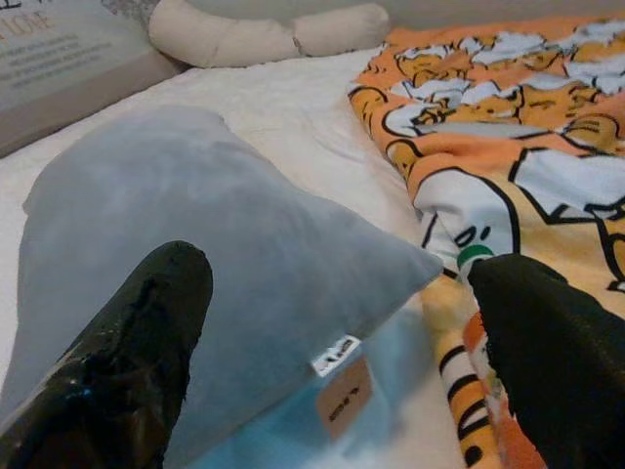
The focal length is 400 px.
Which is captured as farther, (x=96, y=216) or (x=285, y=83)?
(x=285, y=83)

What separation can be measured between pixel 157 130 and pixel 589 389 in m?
0.324

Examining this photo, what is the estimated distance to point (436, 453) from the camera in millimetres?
238

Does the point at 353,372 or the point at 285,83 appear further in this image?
the point at 285,83

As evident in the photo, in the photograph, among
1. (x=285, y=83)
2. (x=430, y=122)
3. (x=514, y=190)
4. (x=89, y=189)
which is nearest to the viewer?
(x=89, y=189)

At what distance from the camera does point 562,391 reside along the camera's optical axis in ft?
0.227

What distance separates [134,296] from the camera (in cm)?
7.1

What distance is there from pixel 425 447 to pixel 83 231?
244 mm

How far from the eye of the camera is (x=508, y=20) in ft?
3.413

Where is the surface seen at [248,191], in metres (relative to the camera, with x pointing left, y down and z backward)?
(0.038, -0.025, -0.242)

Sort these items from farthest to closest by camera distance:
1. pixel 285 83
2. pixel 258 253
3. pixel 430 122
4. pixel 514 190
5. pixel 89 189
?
1. pixel 285 83
2. pixel 430 122
3. pixel 514 190
4. pixel 89 189
5. pixel 258 253

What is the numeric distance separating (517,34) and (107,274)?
1.029 metres

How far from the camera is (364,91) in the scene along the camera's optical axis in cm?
67.3

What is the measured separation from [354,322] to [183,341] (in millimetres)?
156

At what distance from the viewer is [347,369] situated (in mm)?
232

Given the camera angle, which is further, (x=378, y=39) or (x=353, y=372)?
(x=378, y=39)

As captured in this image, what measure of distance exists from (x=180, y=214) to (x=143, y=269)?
153mm

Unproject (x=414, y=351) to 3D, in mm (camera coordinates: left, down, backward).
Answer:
(-77, 88, -297)

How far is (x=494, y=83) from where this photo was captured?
2.247 feet

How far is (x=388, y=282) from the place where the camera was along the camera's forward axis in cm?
23.6

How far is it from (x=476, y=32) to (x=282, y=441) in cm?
103.6

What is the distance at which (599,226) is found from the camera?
0.303 m

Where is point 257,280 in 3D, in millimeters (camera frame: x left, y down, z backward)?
(29, 25, -211)
